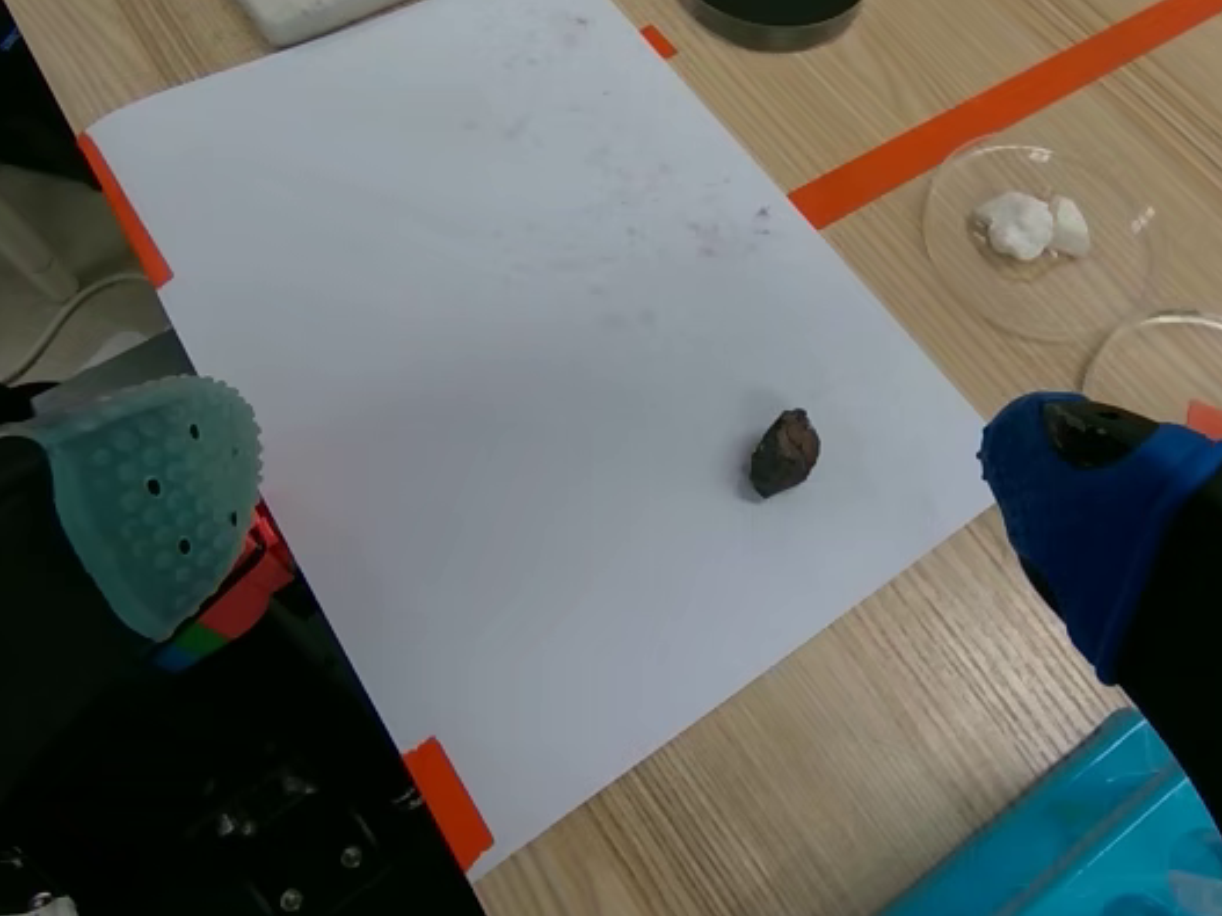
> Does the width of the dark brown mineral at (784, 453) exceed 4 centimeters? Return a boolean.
False
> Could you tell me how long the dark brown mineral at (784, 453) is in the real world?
About 2.6 centimeters.
